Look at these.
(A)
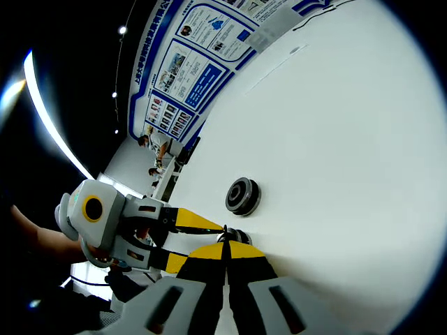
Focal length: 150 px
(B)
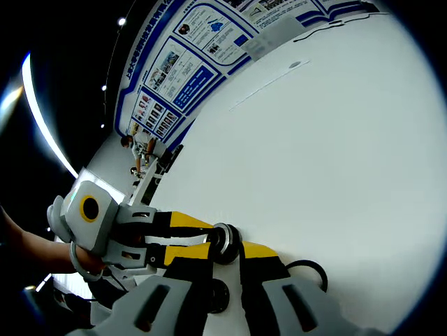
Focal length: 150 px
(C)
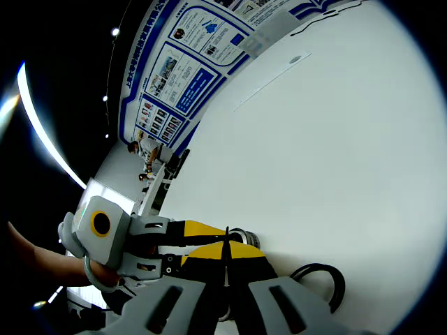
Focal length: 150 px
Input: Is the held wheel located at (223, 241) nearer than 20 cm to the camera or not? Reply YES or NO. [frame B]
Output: YES
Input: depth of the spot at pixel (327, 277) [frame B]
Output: Its depth is about 6.2 cm.
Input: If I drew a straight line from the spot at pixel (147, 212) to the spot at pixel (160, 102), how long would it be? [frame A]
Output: 325.0 cm
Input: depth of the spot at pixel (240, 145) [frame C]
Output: Approximately 27.8 cm.
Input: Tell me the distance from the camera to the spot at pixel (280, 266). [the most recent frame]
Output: Estimated at 10.2 cm.
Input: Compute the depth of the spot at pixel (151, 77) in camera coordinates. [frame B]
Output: 203.0 cm from the camera.
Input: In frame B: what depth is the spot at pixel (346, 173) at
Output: It's roughly 9.2 cm from the lens.
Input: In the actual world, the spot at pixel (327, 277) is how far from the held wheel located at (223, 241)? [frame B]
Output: I'd say 9.7 cm.
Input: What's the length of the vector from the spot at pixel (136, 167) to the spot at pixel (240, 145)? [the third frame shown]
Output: 461.8 cm or so.
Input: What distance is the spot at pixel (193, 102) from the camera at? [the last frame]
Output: 238.9 cm, roughly.
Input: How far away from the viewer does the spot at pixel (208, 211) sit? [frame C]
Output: I'd estimate 25.0 cm.
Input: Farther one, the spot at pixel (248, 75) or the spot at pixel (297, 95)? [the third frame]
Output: That would be the spot at pixel (248, 75).
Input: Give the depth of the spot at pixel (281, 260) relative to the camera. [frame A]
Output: Approximately 9.5 cm.
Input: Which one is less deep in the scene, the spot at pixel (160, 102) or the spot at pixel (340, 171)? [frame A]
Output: The spot at pixel (340, 171), by the look of it.
